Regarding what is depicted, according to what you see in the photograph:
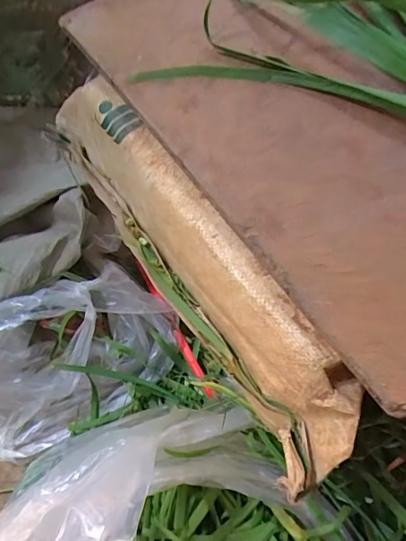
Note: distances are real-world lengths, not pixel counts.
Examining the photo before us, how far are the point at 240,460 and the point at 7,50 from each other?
0.563 m

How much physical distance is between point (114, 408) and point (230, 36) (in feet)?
1.558

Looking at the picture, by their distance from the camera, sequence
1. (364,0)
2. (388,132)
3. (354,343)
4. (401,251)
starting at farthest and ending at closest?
1. (364,0)
2. (388,132)
3. (401,251)
4. (354,343)

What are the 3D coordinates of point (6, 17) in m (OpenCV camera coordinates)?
(-0.233, -0.299, 0.515)

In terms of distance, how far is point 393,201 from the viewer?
11.60 inches

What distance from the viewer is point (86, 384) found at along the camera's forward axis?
602mm

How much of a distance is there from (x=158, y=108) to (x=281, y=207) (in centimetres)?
13.6

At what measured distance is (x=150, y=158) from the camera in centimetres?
35.1

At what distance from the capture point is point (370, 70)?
0.342m

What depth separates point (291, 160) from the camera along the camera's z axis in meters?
0.319

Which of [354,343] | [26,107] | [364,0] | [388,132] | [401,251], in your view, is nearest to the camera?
[354,343]

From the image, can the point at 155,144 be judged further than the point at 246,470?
No

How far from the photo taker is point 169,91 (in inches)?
14.18

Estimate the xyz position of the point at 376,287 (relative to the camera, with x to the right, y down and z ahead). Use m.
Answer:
(0.112, 0.011, 0.266)

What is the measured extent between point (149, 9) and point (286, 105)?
0.192 meters

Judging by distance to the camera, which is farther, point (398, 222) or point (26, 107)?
point (26, 107)

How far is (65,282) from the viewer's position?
0.565 meters

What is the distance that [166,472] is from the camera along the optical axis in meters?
0.366

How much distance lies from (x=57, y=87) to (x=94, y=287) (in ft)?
0.959

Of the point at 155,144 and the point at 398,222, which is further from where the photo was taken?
the point at 155,144

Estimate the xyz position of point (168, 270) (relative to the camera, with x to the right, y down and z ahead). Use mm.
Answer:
(-32, 0, 393)

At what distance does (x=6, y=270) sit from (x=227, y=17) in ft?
1.286

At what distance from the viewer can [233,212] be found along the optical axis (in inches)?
11.90
